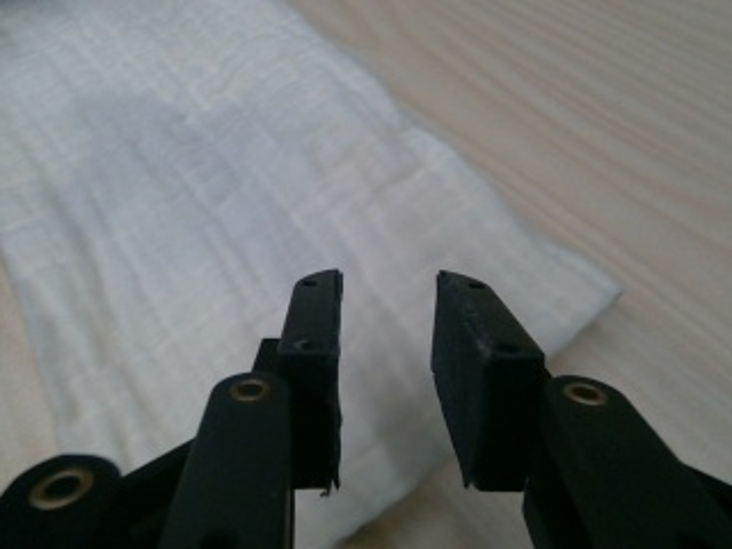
[request] distance from the cloth at x=200, y=186 to the point at x=701, y=113? Measure in cm.
[reply] 18.1 centimetres.
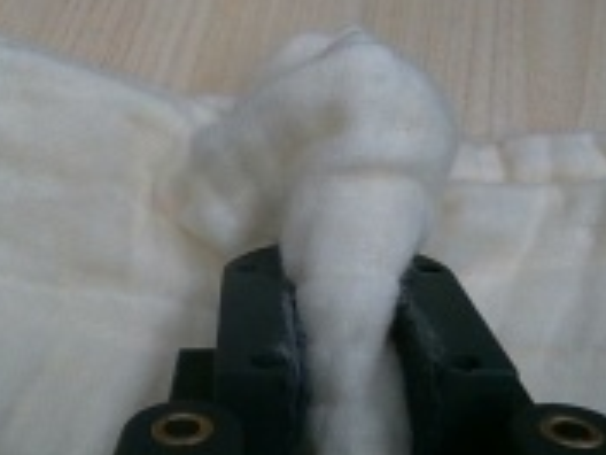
[request] distance from the point at x=5, y=398 to the point at x=91, y=322? Measure in cm.
[reply] 1.4 centimetres.
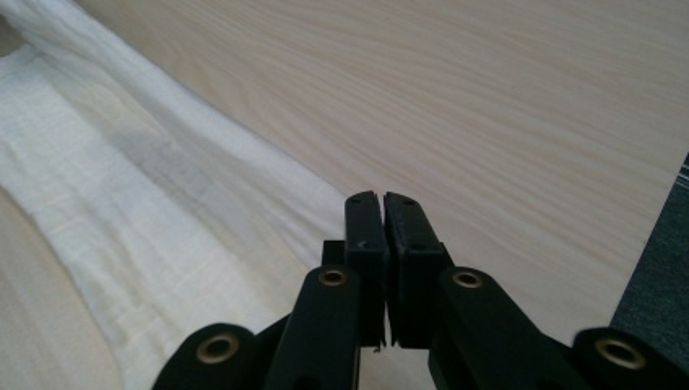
[request] distance from the towel at x=122, y=187 to the point at x=623, y=192? Measure in cm.
[reply] 26.5 centimetres.
